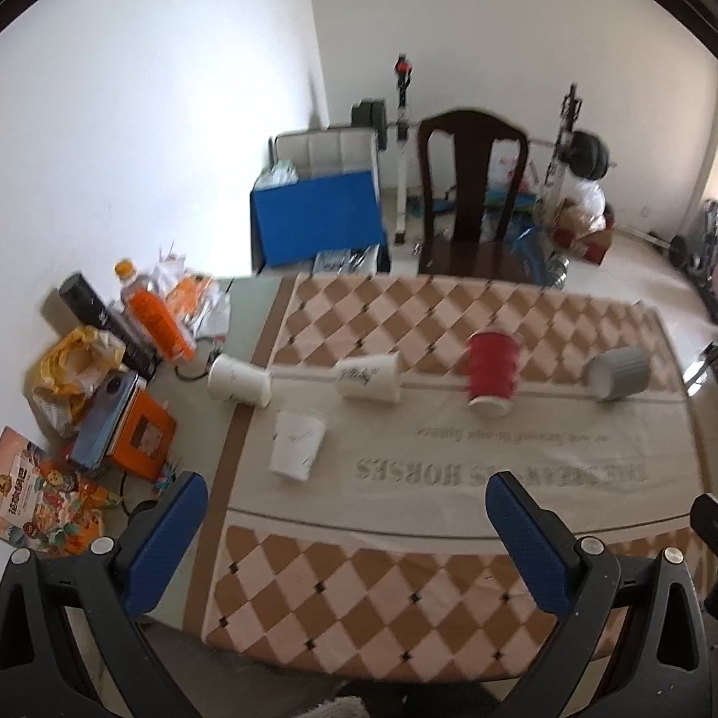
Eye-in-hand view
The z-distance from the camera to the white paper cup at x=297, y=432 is seventeen inches.
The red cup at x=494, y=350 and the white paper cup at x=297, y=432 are twelve inches apart.
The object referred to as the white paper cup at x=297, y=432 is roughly three inches long.
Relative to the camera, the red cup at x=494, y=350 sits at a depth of eighteen inches.
